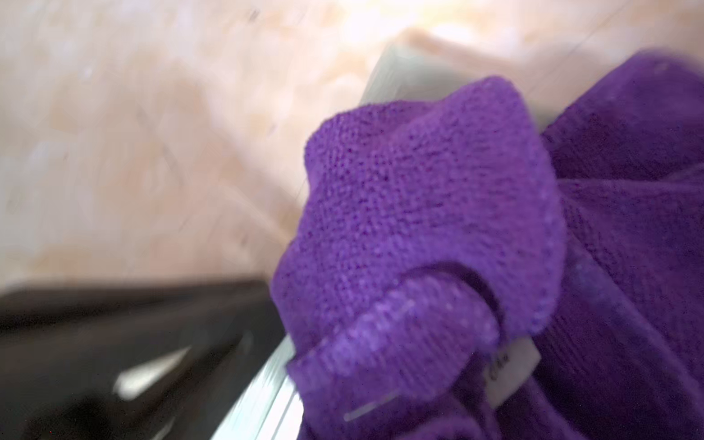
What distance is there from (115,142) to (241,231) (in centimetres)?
8.6

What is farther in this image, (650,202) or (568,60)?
(568,60)

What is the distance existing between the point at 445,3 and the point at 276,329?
0.138m

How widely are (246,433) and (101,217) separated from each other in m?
0.123

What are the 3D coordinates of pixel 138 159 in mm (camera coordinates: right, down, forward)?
(-108, -29, 153)

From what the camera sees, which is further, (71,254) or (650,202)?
(71,254)

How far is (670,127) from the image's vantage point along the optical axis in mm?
101

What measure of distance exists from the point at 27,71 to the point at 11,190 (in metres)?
0.065

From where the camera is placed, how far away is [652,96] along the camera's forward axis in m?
0.104

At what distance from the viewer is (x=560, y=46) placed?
0.370 feet

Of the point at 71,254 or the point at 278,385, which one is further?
the point at 71,254

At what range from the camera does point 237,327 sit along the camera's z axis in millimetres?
101

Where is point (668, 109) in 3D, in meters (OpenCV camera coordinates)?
(0.108, -0.035, 0.102)

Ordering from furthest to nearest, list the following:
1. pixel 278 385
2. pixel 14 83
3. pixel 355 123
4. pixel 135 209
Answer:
pixel 14 83
pixel 135 209
pixel 278 385
pixel 355 123

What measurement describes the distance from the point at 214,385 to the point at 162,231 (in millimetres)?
81

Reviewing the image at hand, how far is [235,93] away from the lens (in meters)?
0.142

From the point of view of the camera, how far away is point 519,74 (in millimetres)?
115

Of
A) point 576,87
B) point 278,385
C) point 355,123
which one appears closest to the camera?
point 355,123

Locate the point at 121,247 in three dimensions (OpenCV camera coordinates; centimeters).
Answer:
(-11.6, 1.2, 15.2)

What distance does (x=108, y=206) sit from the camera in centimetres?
15.5

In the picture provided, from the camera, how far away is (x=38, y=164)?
0.548 ft

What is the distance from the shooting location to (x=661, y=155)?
0.101 meters

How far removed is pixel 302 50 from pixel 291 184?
5.7cm
